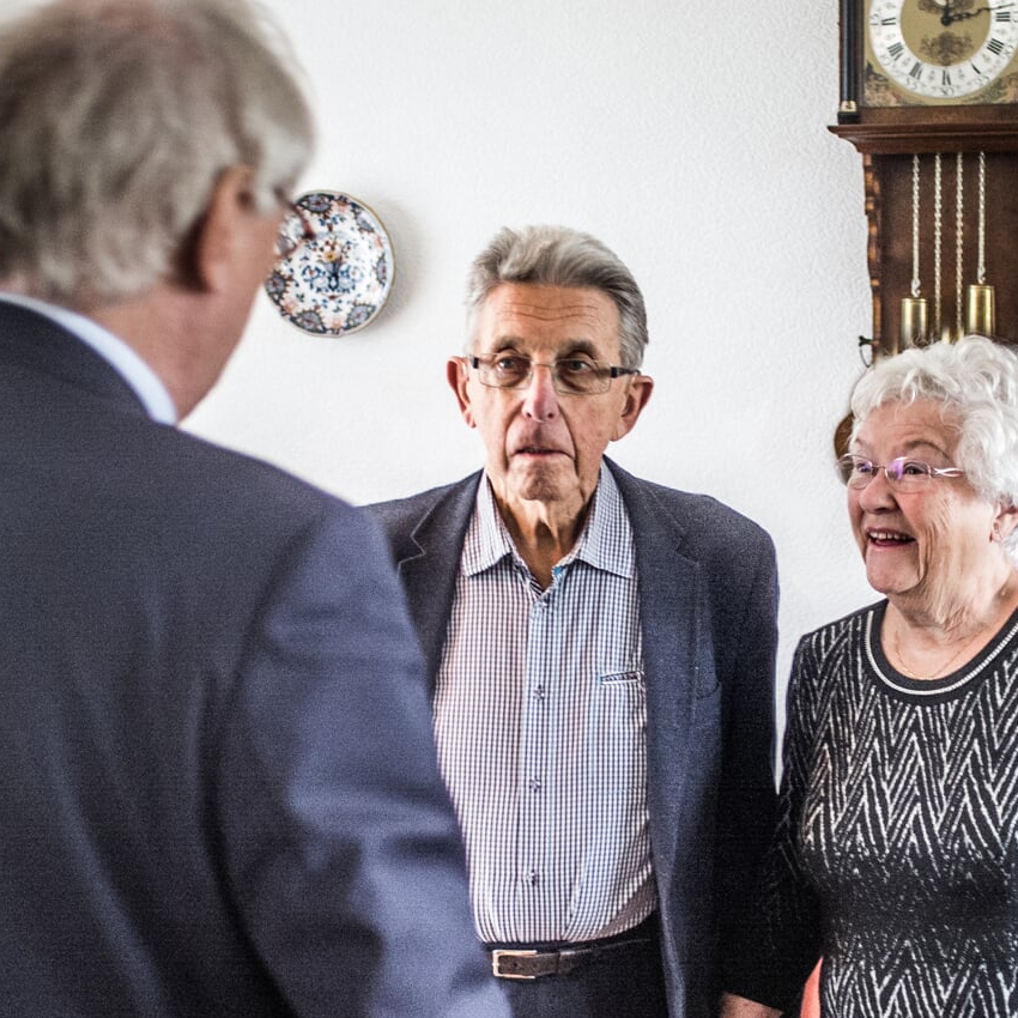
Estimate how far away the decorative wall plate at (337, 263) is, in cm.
283.6
